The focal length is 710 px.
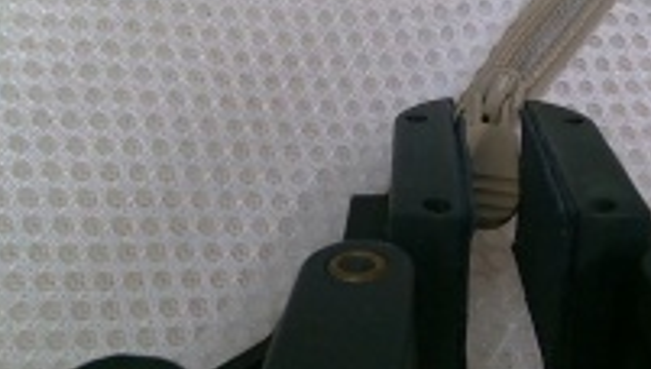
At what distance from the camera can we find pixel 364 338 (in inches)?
2.42

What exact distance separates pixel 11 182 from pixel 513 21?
0.307ft

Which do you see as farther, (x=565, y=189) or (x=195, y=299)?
(x=195, y=299)

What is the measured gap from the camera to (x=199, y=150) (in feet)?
0.426

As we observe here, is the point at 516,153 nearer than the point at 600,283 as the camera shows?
No

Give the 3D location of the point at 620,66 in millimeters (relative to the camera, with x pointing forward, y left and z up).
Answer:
(125, -55, 22)

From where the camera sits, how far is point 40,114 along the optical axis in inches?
5.25

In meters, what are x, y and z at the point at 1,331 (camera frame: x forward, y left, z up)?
(0.128, 0.053, -0.025)

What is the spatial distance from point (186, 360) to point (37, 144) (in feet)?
0.152

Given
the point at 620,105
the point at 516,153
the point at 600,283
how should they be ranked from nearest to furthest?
the point at 600,283
the point at 516,153
the point at 620,105

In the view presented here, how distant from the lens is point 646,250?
0.070m

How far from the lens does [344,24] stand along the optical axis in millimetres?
132

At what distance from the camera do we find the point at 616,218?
0.229 ft

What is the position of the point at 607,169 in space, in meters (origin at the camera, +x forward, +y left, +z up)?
(0.079, -0.033, 0.002)

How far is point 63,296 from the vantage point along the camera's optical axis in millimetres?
128

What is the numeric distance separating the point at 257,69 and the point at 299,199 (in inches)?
0.99

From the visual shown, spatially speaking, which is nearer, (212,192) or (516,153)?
(516,153)

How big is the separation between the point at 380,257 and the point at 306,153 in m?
0.059

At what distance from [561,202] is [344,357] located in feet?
0.105

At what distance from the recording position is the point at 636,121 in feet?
0.402

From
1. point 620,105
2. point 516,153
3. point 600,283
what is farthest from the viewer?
point 620,105

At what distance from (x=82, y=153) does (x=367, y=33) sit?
0.179 ft

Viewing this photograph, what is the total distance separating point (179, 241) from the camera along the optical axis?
0.127 m
